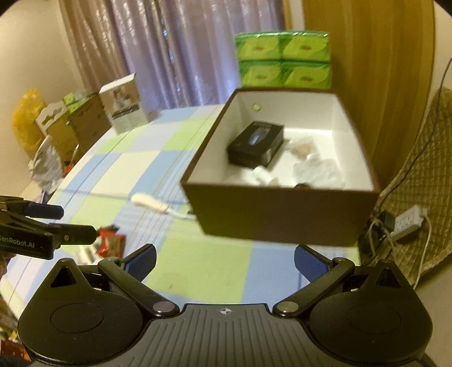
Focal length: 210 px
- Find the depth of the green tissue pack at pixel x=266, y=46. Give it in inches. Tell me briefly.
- Somewhere near 18.2 in.
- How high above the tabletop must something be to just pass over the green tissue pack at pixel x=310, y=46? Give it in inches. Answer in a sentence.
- It reaches 9.7 in.
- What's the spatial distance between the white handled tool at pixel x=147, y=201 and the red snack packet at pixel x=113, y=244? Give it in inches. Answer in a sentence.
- They're about 4.6 in apart.
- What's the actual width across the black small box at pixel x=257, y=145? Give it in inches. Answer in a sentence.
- I'd say 3.8 in.
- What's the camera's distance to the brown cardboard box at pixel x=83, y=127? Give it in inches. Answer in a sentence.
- It's 44.2 in away.
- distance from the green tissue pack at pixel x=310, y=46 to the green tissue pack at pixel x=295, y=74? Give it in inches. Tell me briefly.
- 3.8 in or so.
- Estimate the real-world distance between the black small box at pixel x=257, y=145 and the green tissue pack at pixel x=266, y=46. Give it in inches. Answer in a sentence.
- My estimate is 12.3 in.
